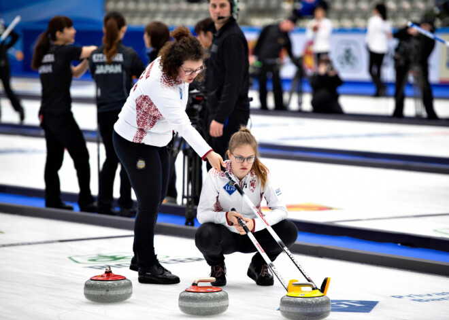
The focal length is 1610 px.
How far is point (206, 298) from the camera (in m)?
7.645
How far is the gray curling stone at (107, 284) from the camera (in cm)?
810.2
